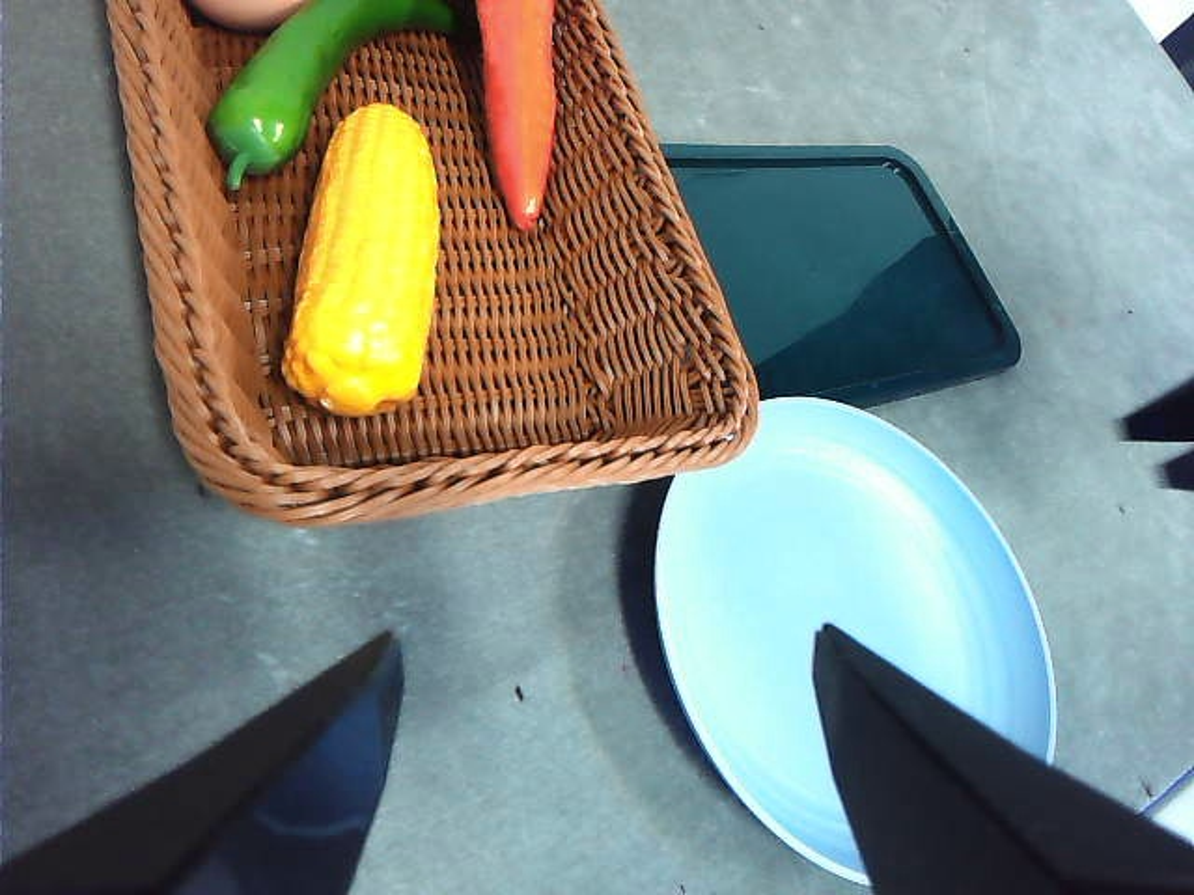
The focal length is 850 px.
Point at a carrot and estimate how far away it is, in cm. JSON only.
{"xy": [519, 64], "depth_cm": 36.8}
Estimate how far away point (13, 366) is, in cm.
27.3
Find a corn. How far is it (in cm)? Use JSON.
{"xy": [370, 247], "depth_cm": 28.4}
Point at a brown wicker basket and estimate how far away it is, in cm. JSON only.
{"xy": [586, 362], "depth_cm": 35.9}
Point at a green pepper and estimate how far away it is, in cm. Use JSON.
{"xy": [258, 122], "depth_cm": 30.8}
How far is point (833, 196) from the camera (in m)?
0.511
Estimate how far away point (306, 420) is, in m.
0.298
